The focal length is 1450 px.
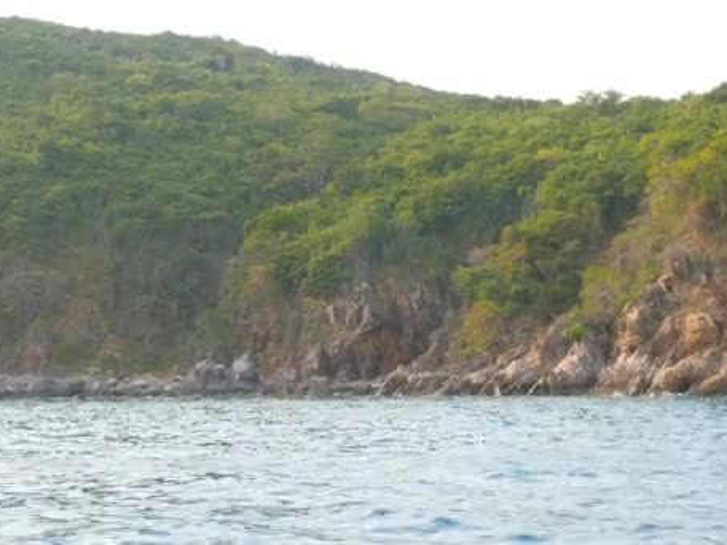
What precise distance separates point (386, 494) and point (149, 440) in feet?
49.1

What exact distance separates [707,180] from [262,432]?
37.6 m

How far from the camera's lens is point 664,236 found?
71862mm

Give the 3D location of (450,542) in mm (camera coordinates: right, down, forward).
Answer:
(1082, 3366, 18051)

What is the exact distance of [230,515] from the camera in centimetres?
2070

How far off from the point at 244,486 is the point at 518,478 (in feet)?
15.4

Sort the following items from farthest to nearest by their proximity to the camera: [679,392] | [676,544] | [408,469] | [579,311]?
[579,311] → [679,392] → [408,469] → [676,544]

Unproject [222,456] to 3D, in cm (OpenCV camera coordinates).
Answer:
(-302, 394, 3097)

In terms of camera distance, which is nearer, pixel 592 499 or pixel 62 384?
pixel 592 499

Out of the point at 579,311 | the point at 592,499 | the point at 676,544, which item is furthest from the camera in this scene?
the point at 579,311

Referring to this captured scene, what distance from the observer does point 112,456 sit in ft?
103

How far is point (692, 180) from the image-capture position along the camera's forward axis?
7149cm

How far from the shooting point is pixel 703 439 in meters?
32.1

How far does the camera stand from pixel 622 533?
60.2 feet

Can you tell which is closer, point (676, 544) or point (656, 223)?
point (676, 544)

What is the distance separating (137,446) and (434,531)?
54.9 ft

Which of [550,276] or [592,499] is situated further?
[550,276]

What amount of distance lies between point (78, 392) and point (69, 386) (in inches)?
41.1

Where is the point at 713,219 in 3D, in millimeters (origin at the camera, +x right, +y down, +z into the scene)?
(17075, -2606, 70744)

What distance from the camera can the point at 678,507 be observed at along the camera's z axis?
20499 mm

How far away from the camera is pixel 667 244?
71.0 meters

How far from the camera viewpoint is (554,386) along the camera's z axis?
6397cm

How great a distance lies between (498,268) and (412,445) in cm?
4428
